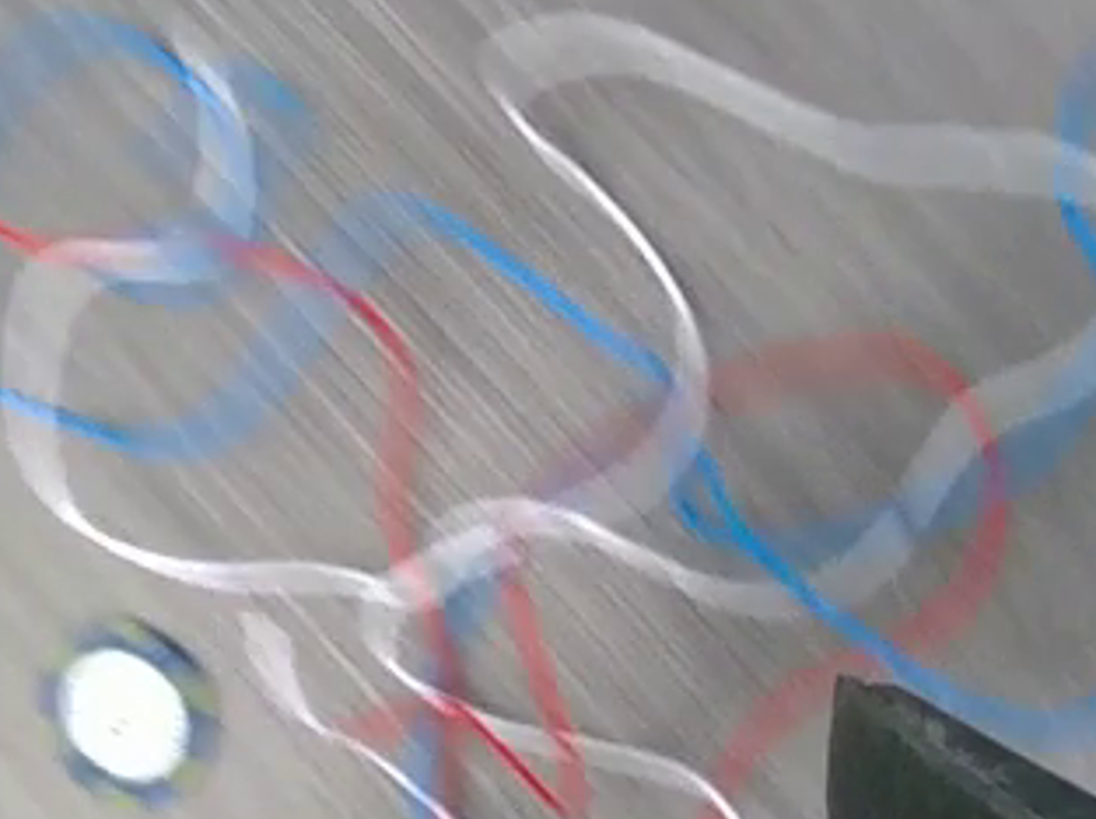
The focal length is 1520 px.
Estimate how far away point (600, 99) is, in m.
0.308
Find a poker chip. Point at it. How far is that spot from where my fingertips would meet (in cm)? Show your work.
Where the fingertips would meet: at (394, 705), depth ≈ 14.9 cm
Poker chip: at (134, 705), depth ≈ 34.1 cm
Ahead = object depth − fingertip depth = 34.1 − 14.9 = 19.2 cm
Right of the fingertips ≈ -6.2 cm
Down from the fingertips ≈ 2.2 cm
Distance = √(ahead² + right² + down²) = √(19.2² + (-6.2)² + 2.2²) = 20.3 cm
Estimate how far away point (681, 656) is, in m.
0.304
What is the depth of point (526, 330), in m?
0.313
